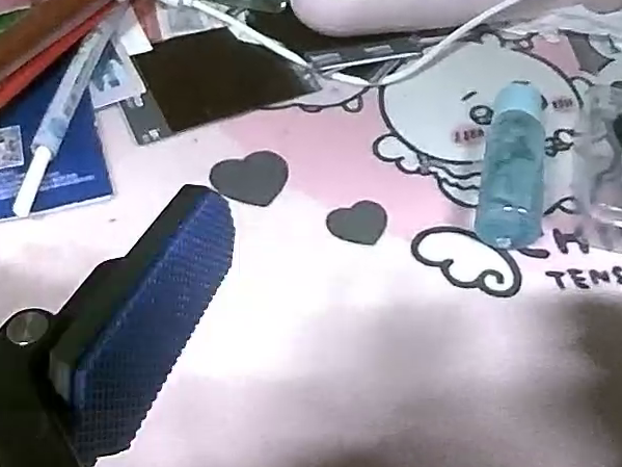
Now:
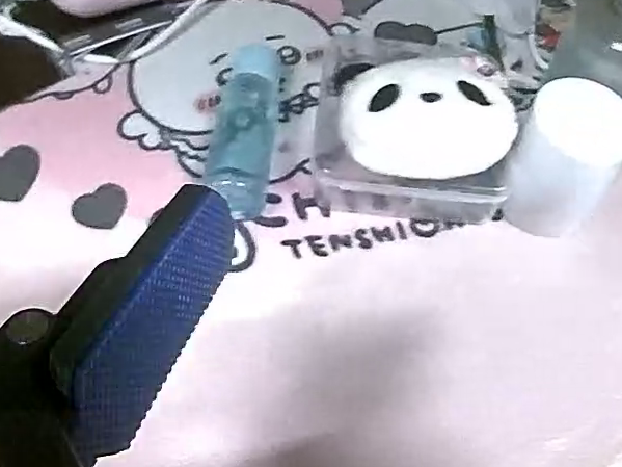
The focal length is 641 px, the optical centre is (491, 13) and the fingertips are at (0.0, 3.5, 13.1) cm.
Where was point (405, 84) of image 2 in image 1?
out of view
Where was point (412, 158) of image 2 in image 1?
out of view
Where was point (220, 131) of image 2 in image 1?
[488, 162]
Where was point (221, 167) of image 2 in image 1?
[492, 196]
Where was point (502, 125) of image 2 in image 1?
out of view
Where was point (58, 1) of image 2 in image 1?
[304, 16]
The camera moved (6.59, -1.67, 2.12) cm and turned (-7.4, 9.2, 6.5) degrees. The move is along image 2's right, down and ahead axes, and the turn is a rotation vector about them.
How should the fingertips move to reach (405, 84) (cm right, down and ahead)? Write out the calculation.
Match in image 1: out of view, so can't triangulate
Depth by eye: about 20.7 cm
Right of the camera = (x - centre x) * depth / focal length = (405 - 491) * 20.7 / 641 = -2.8 cm
Down from the camera = (y - centre y) * depth / focal length = (84 - 13) * 20.7 / 641 = 2.3 cm
Offset = (right, down, depth) - fingertips = (-2.8, 2.3, 20.7) - (0.0, 3.5, 13.1) = (-2.8, -1.2, 7.6) cm
Would the fingertips close on that exact spot? no
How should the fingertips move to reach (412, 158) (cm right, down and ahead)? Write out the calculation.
Match in image 1: out of view, so can't triangulate
Depth by eye: about 19.8 cm
Right of the camera = (x - centre x) * depth / focal length = (412 - 491) * 19.8 / 641 = -2.4 cm
Down from the camera = (y - centre y) * depth / focal length = (158 - 13) * 19.8 / 641 = 4.5 cm
Offset = (right, down, depth) - fingertips = (-2.4, 4.5, 19.8) - (0.0, 3.5, 13.1) = (-2.4, 1.0, 6.7) cm
Would the fingertips close on that exact spot? no
